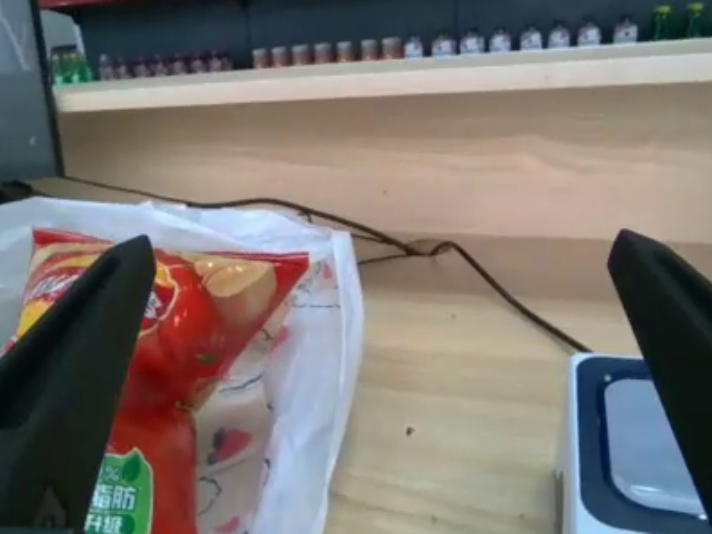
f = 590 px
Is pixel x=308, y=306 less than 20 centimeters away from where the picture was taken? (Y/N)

N.

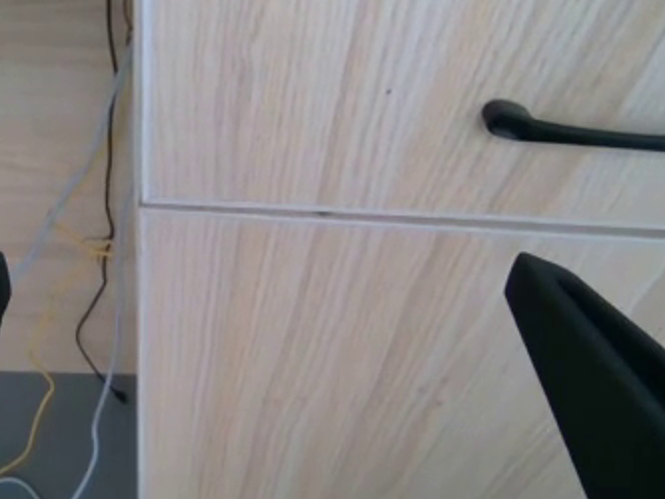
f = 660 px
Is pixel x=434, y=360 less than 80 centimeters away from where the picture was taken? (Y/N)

Y.

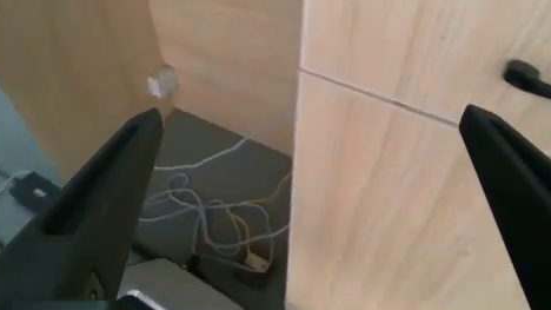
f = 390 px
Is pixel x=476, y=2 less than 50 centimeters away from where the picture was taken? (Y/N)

Y.

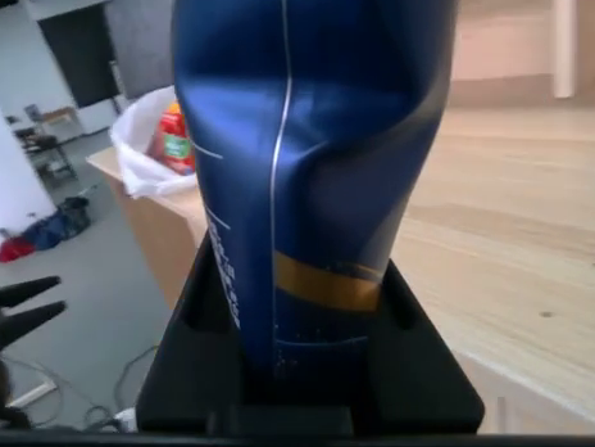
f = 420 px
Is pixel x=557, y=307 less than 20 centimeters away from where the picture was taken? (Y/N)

N.

